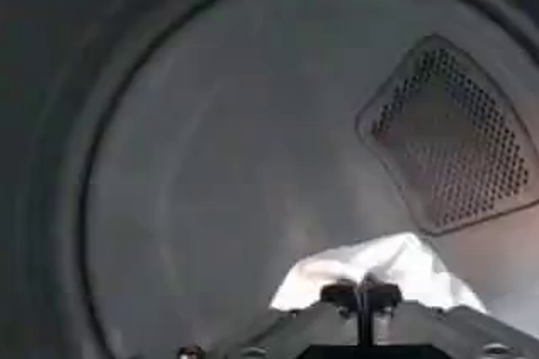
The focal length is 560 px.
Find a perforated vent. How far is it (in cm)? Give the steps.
Location: (453, 136)
Edge pixels: (399, 65), (497, 214)
Apparent size = √((497 - 399)² + (214 - 65)²) = 178 px
True size ≈ 21.8 cm
Distance from the camera = focal length × true size / apparent size = 560 × 21.8 / 178 = 68.6 cm
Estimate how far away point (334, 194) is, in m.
0.714
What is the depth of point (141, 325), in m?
0.656
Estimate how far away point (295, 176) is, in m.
0.716
